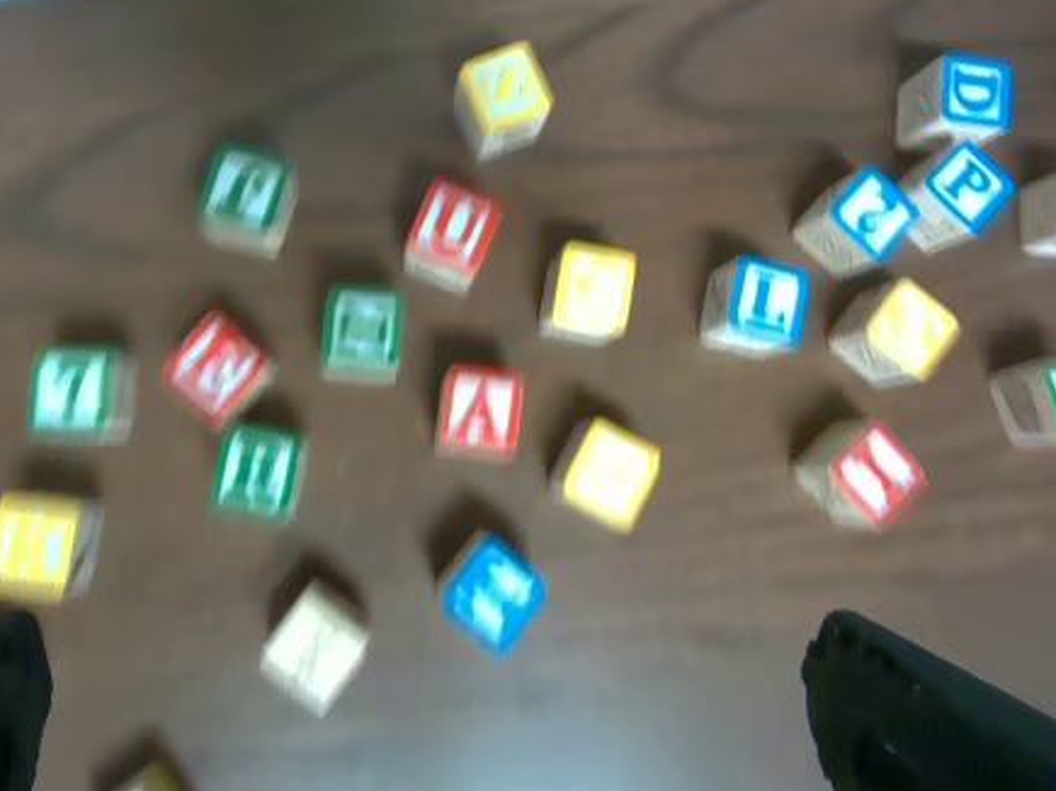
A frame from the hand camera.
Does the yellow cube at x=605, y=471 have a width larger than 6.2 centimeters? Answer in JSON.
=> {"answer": false}
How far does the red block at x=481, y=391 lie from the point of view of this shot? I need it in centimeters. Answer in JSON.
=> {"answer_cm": 30.5}
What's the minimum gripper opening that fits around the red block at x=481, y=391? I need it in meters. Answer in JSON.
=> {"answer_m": 0.030}
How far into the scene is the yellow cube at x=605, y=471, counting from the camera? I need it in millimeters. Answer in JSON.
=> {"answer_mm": 305}
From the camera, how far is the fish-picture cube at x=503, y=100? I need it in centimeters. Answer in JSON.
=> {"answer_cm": 31.9}
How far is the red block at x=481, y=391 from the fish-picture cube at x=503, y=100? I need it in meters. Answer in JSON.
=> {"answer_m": 0.119}
